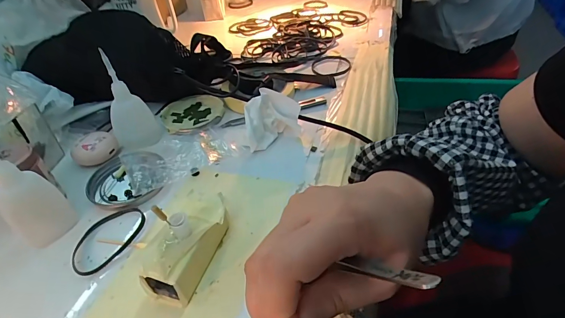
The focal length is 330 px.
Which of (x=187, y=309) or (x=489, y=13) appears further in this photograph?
(x=489, y=13)

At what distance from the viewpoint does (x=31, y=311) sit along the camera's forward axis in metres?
0.253

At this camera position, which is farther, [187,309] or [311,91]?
[311,91]

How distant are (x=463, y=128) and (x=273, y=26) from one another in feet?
1.557

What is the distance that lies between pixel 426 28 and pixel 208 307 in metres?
1.076

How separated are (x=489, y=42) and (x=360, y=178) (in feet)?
3.260

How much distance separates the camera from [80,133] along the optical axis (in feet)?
1.402

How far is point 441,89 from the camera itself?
0.769 meters

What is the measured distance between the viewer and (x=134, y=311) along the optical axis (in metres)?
0.246

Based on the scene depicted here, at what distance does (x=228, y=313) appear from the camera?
0.239 meters

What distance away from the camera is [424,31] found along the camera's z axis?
1.058 meters

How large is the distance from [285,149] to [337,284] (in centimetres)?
22.5

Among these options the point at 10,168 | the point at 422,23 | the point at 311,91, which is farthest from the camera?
the point at 422,23

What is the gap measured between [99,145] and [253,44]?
0.332 metres

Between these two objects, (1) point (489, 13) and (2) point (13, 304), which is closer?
(2) point (13, 304)

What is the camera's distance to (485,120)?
0.313 m

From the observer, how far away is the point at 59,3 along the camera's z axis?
479 millimetres

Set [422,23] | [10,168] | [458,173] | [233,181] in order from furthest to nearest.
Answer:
[422,23]
[233,181]
[10,168]
[458,173]

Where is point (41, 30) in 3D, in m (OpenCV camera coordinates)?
(-0.317, -0.169, 0.441)

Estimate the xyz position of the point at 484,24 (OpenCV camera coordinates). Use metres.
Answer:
(0.574, -0.382, 0.953)

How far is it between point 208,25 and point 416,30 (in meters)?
0.692

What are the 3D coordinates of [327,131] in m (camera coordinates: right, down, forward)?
(0.051, -0.031, 0.383)

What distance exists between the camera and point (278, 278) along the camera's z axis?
13.9 cm
